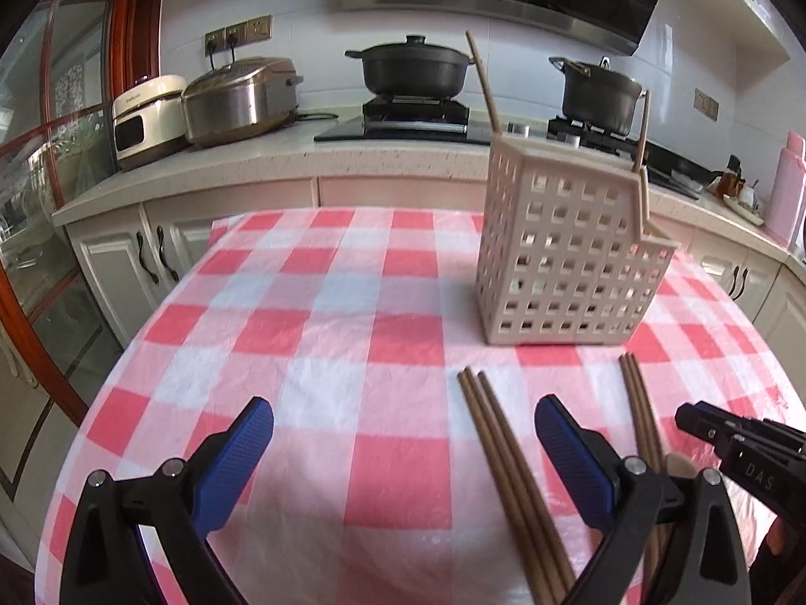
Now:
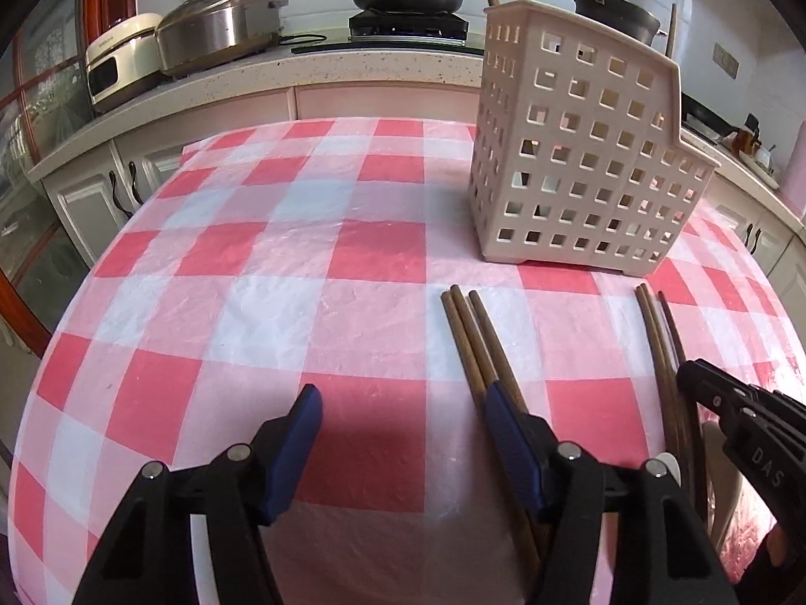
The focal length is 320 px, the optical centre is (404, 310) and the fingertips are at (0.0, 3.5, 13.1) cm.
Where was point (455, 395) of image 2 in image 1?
[470, 447]
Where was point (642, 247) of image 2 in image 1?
[616, 322]
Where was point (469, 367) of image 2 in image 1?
[480, 427]
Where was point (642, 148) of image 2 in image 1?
[610, 248]
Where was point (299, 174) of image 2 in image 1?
[331, 267]
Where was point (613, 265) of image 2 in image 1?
[593, 339]
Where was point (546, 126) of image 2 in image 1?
[535, 244]
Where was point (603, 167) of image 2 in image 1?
[579, 268]
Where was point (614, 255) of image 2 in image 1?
[593, 332]
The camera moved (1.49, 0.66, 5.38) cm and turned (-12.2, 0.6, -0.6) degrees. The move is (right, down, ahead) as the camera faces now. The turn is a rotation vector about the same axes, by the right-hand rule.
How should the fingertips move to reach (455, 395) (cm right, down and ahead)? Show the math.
In image 1: (470, 447)
Lens distortion: too large to triangulate
Depth ≈ 13.4 cm
Right of the camera = (x − centre x) × depth ÷ focal length = (455 − 404) × 13.4 ÷ 320 = 2.1 cm
Down from the camera = (y − centre y) × depth ÷ focal length = (395 − 310) × 13.4 ÷ 320 = 3.6 cm
From the fingertips = (right, down, depth) − fingertips = (2.1, 3.6, 13.4) − (0.0, 3.5, 13.1) = (2.1, 0.1, 0.3) cm
Between the fingers? maybe
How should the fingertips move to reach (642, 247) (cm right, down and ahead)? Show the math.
In image 1: (616, 322)
Lens distortion: too large to triangulate
Depth ≈ 16.6 cm
Right of the camera ≈ 15.8 cm
Down from the camera ≈ -4.2 cm
From the fingertips = (right, down, depth) − fingertips = (15.8, -4.2, 16.6) − (0.0, 3.5, 13.1) = (15.8, -7.7, 3.5) cm
Between the fingers? no
